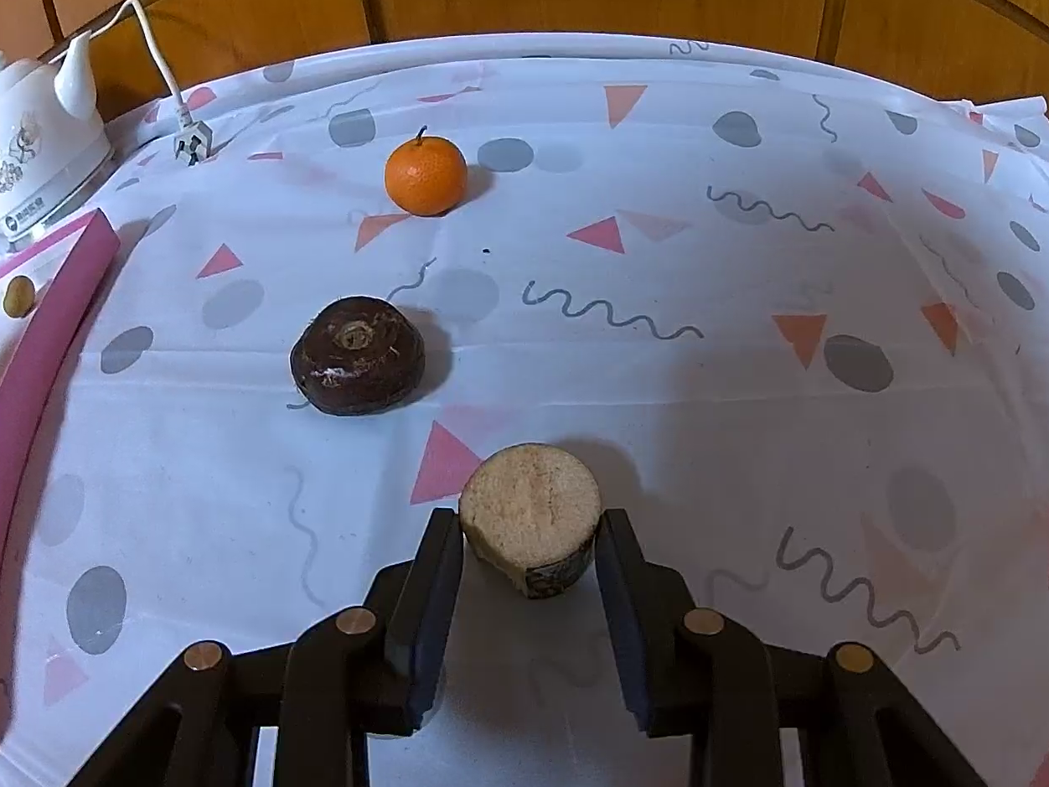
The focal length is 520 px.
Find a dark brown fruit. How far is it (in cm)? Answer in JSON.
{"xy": [359, 358], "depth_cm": 14.8}
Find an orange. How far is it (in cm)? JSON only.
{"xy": [424, 173], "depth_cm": 21.4}
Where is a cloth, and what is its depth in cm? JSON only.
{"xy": [824, 320], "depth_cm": 18.2}
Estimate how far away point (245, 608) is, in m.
0.119
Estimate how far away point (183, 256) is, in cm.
22.5
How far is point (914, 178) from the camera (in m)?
0.252
